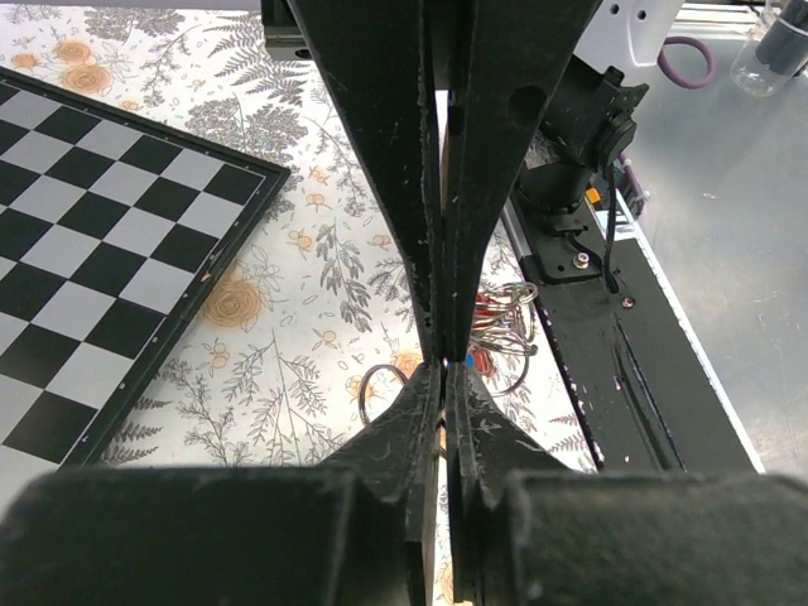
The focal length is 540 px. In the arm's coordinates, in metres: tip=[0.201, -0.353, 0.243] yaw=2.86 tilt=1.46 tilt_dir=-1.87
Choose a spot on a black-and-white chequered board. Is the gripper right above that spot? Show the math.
Black-and-white chequered board: pixel (92, 211)
Spot straight below the gripper: (450, 377)
Error right in the picture: about -0.238 m
Error up in the picture: about 0.212 m
Picture right, in the arm's axes = (cos(yaw), sin(yaw)) = (cos(2.86), sin(2.86)) = (-0.961, 0.278)
Picture up, in the arm's axes = (-sin(yaw), cos(yaw)) = (-0.278, -0.961)
Move = error right * picture right + error up * picture up = -0.238 * (-0.961, 0.278) + 0.212 * (-0.278, -0.961) = (0.170, -0.270) m
Goal = tip + move = (0.201, -0.353) + (0.170, -0.270) = (0.371, -0.623) m
Distance to move = sqrt(0.170^2 + (-0.270)^2) = 0.319 m
Lined up (within 0.02 m)? 0.319 >= 0.02, so no
